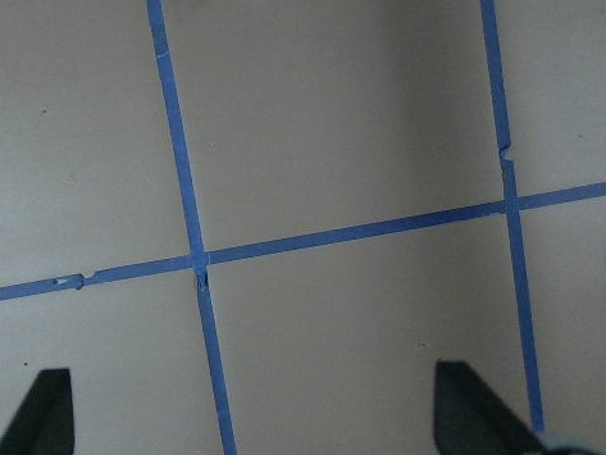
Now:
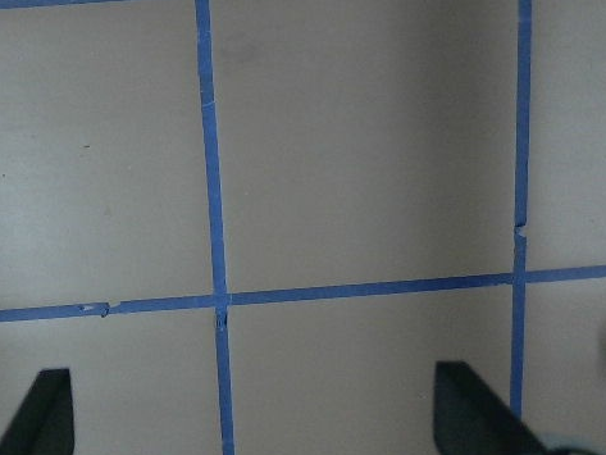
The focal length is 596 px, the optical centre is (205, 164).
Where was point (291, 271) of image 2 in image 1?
[269, 221]
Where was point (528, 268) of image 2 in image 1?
[520, 193]
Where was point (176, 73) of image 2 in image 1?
[127, 27]
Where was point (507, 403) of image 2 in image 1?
[519, 344]
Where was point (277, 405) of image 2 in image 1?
[272, 369]
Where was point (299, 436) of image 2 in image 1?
[299, 401]
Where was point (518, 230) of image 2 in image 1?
[503, 153]
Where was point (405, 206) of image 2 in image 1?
[380, 141]
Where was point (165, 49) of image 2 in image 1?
[113, 3]
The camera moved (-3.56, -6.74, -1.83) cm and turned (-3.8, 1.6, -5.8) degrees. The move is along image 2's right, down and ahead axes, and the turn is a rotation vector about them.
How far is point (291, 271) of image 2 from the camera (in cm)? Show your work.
Same point in image 1: (269, 221)
Lens distortion: small
Corrected for the turn = (269, 221) rotated by (3.8, -1.6, 5.8) degrees = (248, 187)
Disparity in y = 187 − 271 = -84 px
Pixels from centre = 187 − 164 = 23 px
Depth = (focal length × move down − pixels from centre × move ahead) / disparity = (596 × (-6.74) − 23 × (-1.83)) / (-84) = (-4017.04 − (-42.09)) / (-84) = -3974.95 / (-84) = 47.3 cm
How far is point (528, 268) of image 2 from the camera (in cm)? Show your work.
Same point in image 1: (520, 193)
Lens distortion: small
Corrected for the turn = (520, 193) rotated by (3.8, -1.6, 5.8) degrees = (496, 184)
Disparity in y = 184 − 268 = -84 px
Pixels from centre = 184 − 164 = 20 px
Depth = (focal length × move down − pixels from centre × move ahead) / disparity = (596 × (-6.74) − 20 × (-1.83)) / (-84) = (-4017.04 − (-36.6)) / (-84) = -3980.44 / (-84) = 47.4 cm
